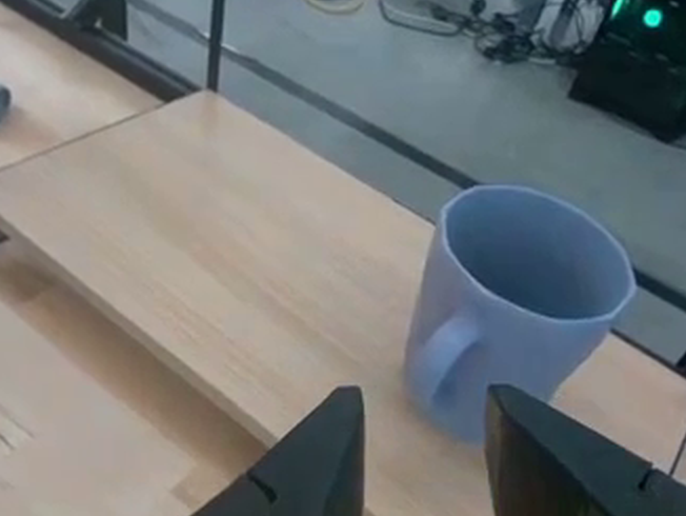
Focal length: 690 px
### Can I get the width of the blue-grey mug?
The real-world width of the blue-grey mug is close to 7.7 cm.

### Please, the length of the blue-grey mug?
Along its longest axis, the blue-grey mug measures 12.2 cm.

